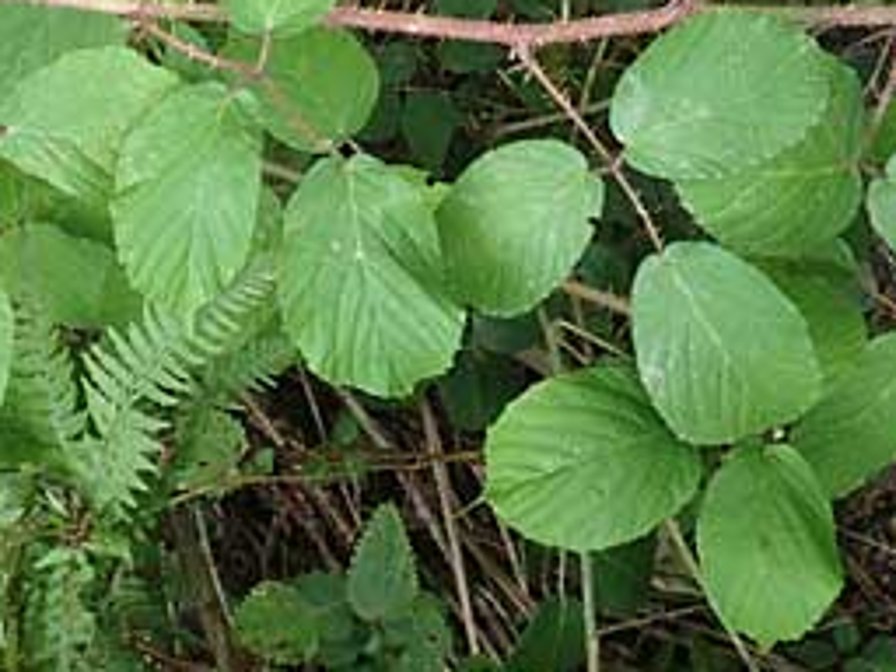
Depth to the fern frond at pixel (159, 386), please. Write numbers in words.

Sixty-nine centimetres

